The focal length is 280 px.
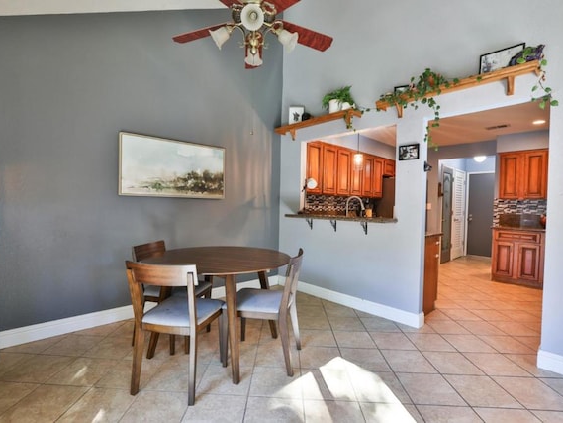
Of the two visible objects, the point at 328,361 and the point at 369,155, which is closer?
the point at 328,361

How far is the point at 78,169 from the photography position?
2.48 m

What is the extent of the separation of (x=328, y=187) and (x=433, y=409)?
10.3 feet

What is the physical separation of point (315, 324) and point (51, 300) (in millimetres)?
2399

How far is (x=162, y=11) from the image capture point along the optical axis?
2866mm

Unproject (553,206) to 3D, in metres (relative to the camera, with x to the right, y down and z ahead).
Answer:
(1.96, -0.04, 2.10)

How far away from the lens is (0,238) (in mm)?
2175

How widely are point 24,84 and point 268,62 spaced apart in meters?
2.74

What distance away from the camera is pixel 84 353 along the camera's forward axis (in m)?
2.17

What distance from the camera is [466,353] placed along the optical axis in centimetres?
235

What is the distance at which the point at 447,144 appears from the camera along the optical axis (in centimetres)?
520

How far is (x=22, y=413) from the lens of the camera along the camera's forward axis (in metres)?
1.54

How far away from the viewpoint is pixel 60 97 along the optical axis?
237 centimetres

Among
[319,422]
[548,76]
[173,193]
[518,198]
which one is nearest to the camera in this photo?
[319,422]

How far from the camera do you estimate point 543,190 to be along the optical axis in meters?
4.35

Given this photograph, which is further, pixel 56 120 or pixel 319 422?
pixel 56 120

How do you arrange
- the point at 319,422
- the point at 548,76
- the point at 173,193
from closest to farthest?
the point at 319,422, the point at 548,76, the point at 173,193

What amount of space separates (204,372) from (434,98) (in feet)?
10.0

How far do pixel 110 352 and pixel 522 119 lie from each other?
5.04m

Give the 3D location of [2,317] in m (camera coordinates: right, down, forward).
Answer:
(-2.24, 0.85, 2.20)

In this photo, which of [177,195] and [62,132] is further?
[177,195]

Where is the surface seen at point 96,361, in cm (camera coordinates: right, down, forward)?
(-139, 112, 207)

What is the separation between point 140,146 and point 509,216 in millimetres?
5650
